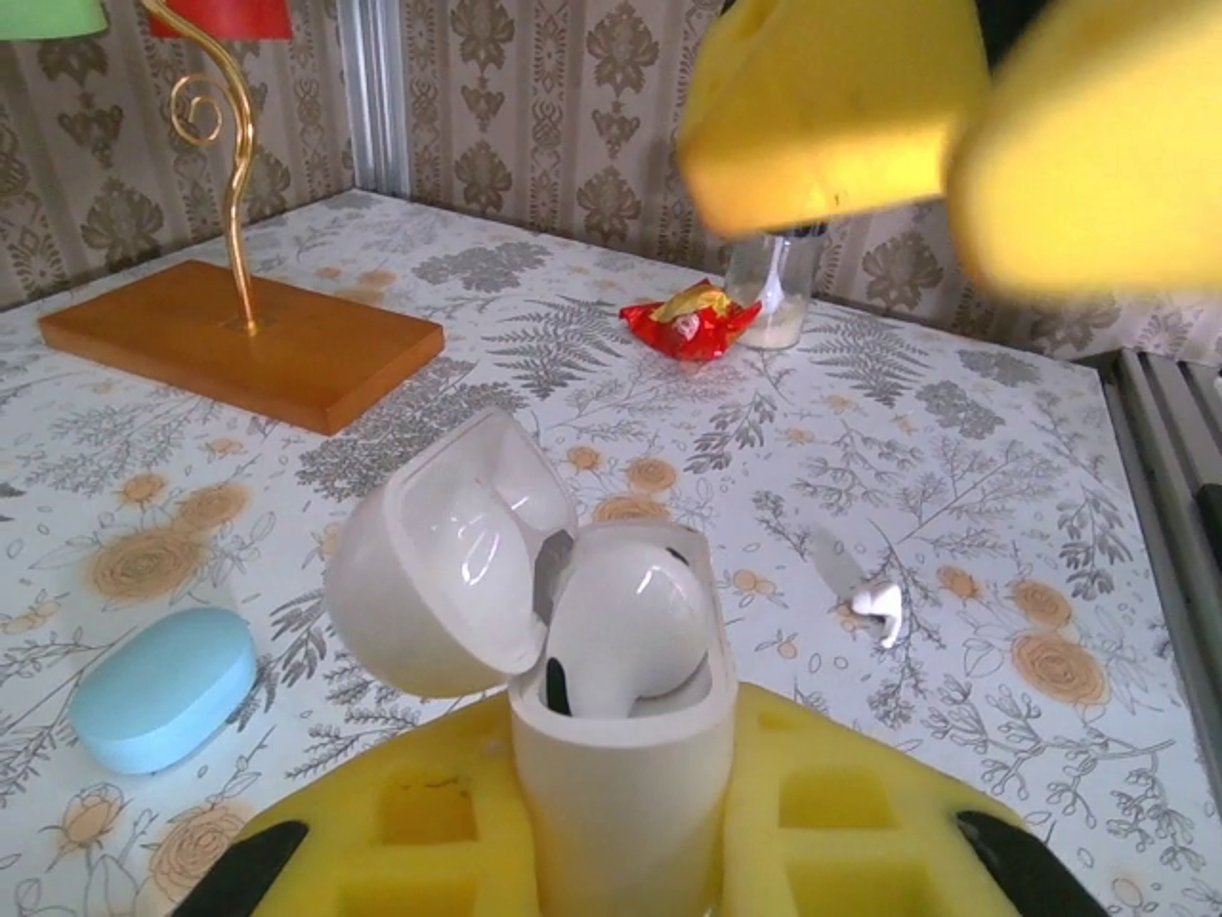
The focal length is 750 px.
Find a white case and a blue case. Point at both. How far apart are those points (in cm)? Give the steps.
White case: at (615, 774), depth ~ 6.0 cm
Blue case: at (165, 686), depth ~ 24.5 cm
Gap in the image plane ~ 15.9 cm
Depth gap = 24.5 - 6.0 = 18.5 cm
Total distance = sqrt(gap in the image plane**2 + depth gap**2) = sqrt(15.9**2 + 18.5**2) = 24.4 cm
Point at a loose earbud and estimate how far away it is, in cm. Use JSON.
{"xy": [879, 608], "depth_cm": 33.2}
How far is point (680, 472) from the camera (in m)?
0.414
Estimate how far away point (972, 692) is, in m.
0.307
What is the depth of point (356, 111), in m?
0.746
